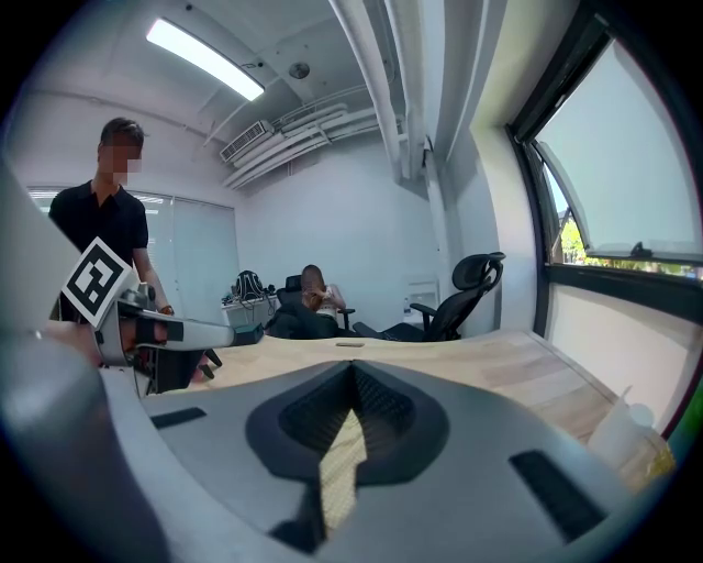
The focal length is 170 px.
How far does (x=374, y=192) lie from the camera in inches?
74.75

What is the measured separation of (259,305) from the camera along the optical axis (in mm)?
2088

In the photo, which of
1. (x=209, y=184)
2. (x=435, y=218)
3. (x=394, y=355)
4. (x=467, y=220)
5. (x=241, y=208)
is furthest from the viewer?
(x=241, y=208)

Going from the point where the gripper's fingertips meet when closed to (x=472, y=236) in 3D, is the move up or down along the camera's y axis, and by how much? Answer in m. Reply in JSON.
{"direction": "up", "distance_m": 0.369}

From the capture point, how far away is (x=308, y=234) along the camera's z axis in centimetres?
220.8

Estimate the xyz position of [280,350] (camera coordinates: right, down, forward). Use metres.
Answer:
(-0.288, 0.292, 0.615)

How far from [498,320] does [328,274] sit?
5.980 ft

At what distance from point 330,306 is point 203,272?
201.7cm

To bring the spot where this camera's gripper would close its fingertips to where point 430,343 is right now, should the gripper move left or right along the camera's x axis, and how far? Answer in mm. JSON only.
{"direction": "right", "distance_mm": 279}

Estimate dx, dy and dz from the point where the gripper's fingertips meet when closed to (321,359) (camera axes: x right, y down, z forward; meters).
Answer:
(-0.095, 0.219, 0.417)

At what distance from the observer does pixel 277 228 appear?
2368mm

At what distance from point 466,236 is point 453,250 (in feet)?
0.615

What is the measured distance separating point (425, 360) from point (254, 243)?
2920 millimetres

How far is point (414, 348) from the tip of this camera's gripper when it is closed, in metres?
0.499

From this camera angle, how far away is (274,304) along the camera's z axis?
220.8 centimetres

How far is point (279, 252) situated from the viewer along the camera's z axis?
2376 mm

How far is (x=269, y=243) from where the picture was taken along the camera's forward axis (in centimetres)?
242.8

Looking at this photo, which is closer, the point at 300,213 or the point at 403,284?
the point at 403,284

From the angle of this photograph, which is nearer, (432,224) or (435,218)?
(435,218)

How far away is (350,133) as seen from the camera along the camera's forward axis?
5.337 ft

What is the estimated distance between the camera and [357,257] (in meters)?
2.019

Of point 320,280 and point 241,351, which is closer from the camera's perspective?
point 241,351

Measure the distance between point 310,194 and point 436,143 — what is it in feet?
5.567

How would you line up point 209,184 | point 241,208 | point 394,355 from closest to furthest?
point 394,355 < point 209,184 < point 241,208

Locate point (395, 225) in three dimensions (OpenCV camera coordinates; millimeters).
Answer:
(520, -613, 1851)

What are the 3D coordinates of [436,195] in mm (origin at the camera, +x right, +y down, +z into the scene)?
(749, -732, 1275)

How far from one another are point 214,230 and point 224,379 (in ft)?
8.848
